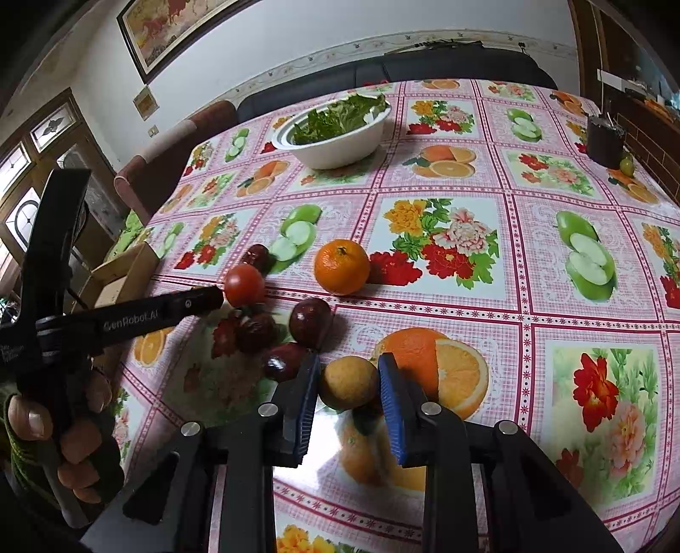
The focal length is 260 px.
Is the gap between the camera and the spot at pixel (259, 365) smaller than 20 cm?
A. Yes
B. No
A.
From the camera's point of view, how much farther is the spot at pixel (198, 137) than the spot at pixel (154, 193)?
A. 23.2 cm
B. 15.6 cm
B.
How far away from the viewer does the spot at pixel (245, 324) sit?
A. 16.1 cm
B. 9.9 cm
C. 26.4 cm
A.
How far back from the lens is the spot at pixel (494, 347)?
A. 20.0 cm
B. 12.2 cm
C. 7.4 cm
B.
